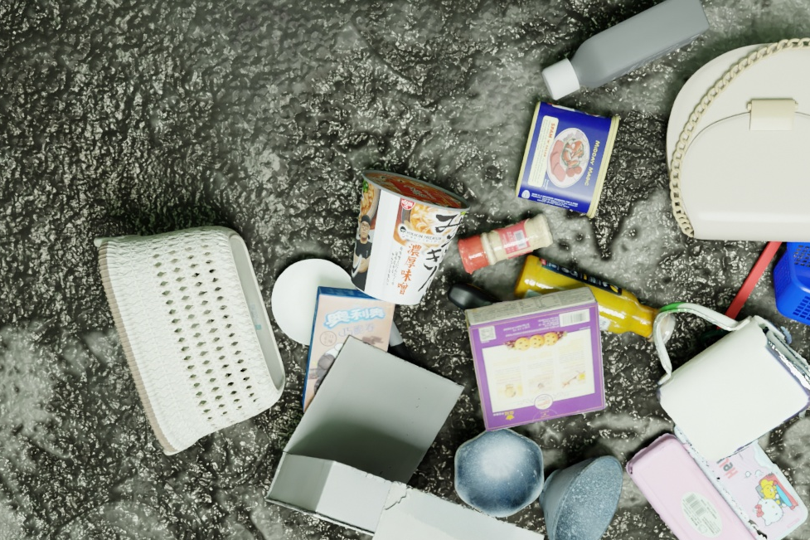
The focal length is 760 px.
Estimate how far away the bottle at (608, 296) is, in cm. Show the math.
Opposite edges: (521, 272), (672, 332)
Actual span ≈ 19.0 cm
Span in pixels = √((672 - 521)² + (332 - 272)²) = 162 px
Depth = focal length × actual span / span in pixels = 760 × 19.0 / 162 = 89.1 cm
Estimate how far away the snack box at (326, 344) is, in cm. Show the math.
Opposite edges: (322, 286), (304, 410)
Actual span ≈ 14.6 cm
Span in pixels = √((322 - 304)² + (410 - 286)²) = 125 px
Depth = focal length × actual span / span in pixels = 760 × 14.6 / 125 = 88.8 cm
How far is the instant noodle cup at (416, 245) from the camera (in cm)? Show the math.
Opposite edges: (419, 180), (382, 300)
Actual span ≈ 14.1 cm
Span in pixels = √((419 - 382)² + (300 - 180)²) = 126 px
Depth = focal length × actual span / span in pixels = 760 × 14.1 / 126 = 85.0 cm
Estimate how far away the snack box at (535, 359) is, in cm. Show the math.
Opposite edges: (474, 370), (601, 347)
Actual span ≈ 14.6 cm
Span in pixels = √((601 - 474)² + (370 - 347)²) = 129 px
Depth = focal length × actual span / span in pixels = 760 × 14.6 / 129 = 86.0 cm
